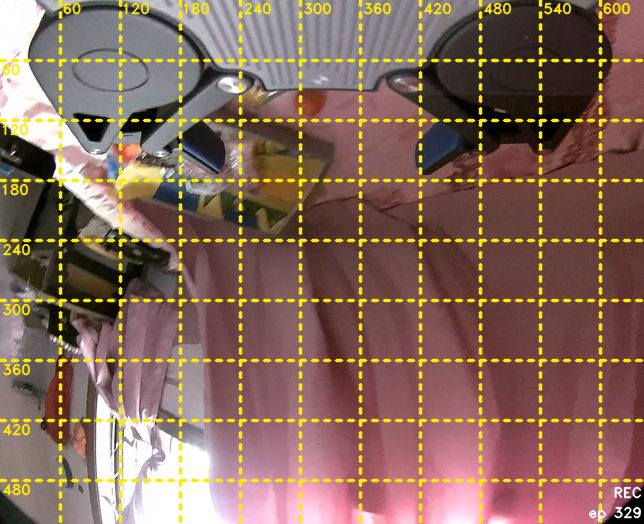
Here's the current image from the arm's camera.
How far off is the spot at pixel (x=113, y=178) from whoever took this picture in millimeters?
Somewhere near 443 mm.
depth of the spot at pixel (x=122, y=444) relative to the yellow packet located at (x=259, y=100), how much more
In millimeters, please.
494 mm.
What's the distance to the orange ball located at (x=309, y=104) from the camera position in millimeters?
Close to 310 mm.
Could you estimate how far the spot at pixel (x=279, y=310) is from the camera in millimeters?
554 mm from the camera.
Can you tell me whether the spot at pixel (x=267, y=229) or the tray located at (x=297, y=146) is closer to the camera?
The tray located at (x=297, y=146) is closer to the camera.
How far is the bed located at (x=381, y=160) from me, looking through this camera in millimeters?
406 mm from the camera.
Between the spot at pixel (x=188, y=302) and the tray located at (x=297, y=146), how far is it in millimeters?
The distance is about 661 mm.
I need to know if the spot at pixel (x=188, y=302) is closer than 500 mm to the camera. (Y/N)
N
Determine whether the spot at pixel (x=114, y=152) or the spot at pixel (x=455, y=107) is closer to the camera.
The spot at pixel (x=455, y=107) is closest.
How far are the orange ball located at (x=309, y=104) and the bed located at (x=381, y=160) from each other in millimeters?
Around 144 mm, point to point.
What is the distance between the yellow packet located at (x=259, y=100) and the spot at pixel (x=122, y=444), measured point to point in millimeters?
Straight line: 1349 mm.
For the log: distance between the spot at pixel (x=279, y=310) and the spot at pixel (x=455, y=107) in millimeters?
Estimated: 524 mm.
